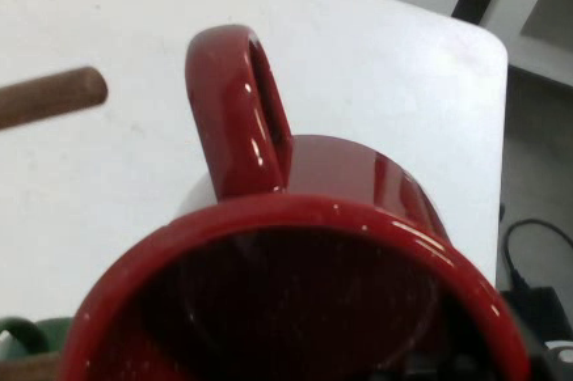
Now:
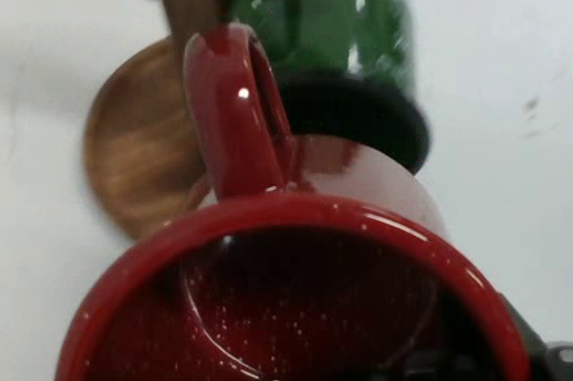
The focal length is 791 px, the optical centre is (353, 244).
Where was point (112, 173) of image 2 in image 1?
out of view
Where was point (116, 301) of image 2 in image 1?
on the gripper
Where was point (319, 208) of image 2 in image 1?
moved
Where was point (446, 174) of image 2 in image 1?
out of view
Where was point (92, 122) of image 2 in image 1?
out of view
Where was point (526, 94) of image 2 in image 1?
out of view
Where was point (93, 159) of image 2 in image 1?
out of view
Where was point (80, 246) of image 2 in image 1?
out of view
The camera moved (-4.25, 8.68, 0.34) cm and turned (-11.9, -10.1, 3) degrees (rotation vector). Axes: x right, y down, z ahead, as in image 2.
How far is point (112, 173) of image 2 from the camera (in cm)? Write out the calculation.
Same point in image 1: out of view, so can't triangulate
Estimated depth ≈ 40.0 cm
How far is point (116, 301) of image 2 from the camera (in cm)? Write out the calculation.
Same point in image 1: it moves with the camera, so can't triangulate
Estimated depth ≈ 14.6 cm
